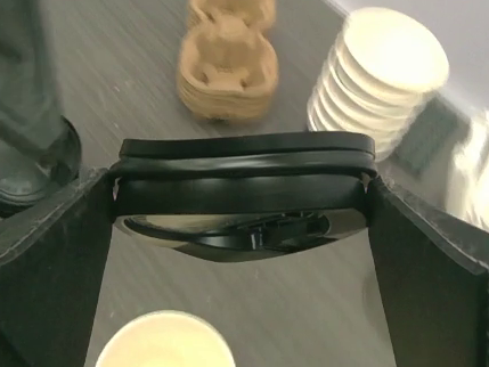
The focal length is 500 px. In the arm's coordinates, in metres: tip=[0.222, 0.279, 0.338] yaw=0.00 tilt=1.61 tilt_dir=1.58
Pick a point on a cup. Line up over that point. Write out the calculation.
Cup: pixel (166, 356)
Spot straight below the gripper: (240, 185)
Error right in the image ~ -0.008 m
Error up in the image ~ 0.021 m (measured in the arm's xy plane; from this camera angle, the point appears below the landing spot)
Image right, in the arm's axes = (cos(yaw), sin(yaw)) = (cos(0.00), sin(0.00)) = (1.000, 0.000)
Image up, in the arm's axes = (-sin(yaw), cos(yaw)) = (0.000, 1.000)
Move = error right * image right + error up * image up = -0.008 * (1.000, 0.000) + 0.021 * (0.000, 1.000) = (-0.008, 0.021) m
Target = tip + move = (0.222, 0.279) + (-0.008, 0.021) = (0.214, 0.300) m
Length of the move = sqrt((-0.008)**2 + 0.021**2) = 0.022 m
Lined up before the move (within 0.02 m)? 0.022 >= 0.02, so no
